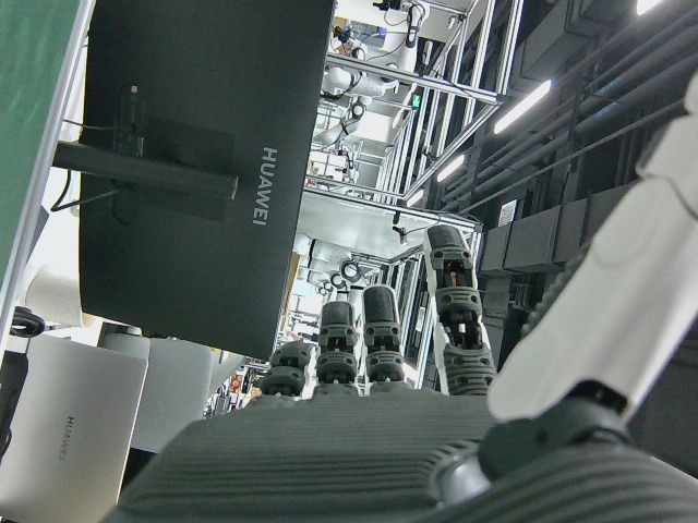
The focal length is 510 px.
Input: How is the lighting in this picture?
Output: The overhead strip lights are bright and some pale areas look washed out, while the ceiling stays dark.
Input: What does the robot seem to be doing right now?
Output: No clear task is visible; the robotic hand is open and doesn't appear to be holding anything.
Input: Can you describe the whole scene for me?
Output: A grey robotic hand with jointed fingers reaches into a tilted view of a large indoor workspace. The back of a dark Huawei monitor and a silver Huawei laptop lid are on the left. Behind them are metal frames with white robot arms, under a dark ceiling with pipes and strip lights.
Input: Depth of the black monitor at 197,163 from the viewer? Reply in plain English.
Output: Along the camera's viewing axis, the black monitor at 197,163 is 68.8 cm out.
Input: Does the camera see the point at 93,82 from a shorter distance than the point at 382,330? Write 1 for yes and 0 for no.
Output: 0
